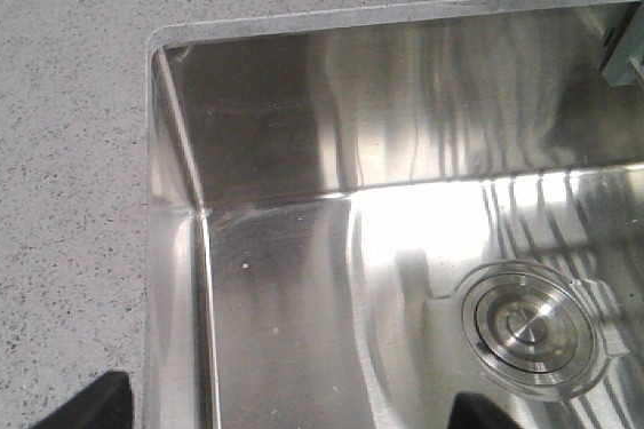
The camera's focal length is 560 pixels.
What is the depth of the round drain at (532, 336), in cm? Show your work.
Actual span: about 12.1 cm
Edges: (496, 265), (558, 388)
Span in the image = sqrt((558 - 496)^2 + (388 - 265)^2) = 138 px
Depth = focal length * actual span / span in the image = 560 * 12.1 / 138 = 49.1 cm
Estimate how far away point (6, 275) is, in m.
0.29
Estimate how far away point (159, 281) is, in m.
0.33
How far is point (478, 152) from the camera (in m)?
0.56
